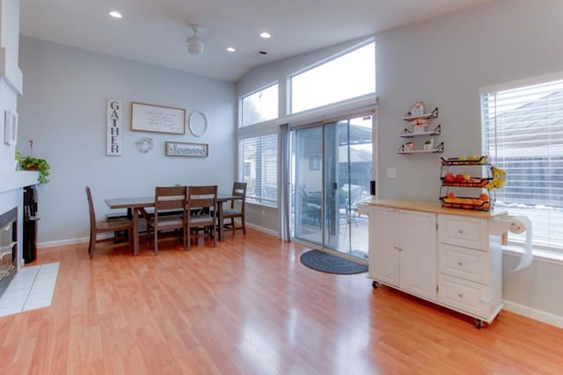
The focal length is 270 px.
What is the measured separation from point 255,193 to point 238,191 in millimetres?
373

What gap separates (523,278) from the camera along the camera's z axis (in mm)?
2285

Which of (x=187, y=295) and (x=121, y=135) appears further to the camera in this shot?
(x=121, y=135)

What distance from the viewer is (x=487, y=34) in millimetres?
2443

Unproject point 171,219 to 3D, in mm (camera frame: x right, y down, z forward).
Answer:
(-1720, 507, 4230)

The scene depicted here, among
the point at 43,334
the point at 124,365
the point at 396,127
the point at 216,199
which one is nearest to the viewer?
the point at 124,365

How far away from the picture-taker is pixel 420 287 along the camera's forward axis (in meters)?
2.48

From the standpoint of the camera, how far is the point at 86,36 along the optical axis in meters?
4.02

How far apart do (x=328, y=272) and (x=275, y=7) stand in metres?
3.08

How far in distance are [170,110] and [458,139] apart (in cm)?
483

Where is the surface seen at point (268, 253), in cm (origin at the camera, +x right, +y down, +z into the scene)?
(-19, 98, 405)

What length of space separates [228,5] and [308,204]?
116 inches

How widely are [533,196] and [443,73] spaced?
1.40 m

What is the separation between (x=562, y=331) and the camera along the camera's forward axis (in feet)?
6.74

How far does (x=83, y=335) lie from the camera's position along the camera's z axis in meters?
1.99

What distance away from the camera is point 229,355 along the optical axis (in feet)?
5.90

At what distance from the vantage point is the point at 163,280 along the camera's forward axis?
302 centimetres

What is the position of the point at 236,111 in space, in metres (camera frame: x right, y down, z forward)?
(-1.03, -1.72, 6.16)

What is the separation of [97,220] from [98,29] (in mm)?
2914

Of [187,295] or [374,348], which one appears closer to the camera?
[374,348]

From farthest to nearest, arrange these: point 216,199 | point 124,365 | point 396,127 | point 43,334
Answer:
point 216,199, point 396,127, point 43,334, point 124,365

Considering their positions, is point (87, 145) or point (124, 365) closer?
point (124, 365)

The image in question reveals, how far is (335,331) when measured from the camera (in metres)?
2.07
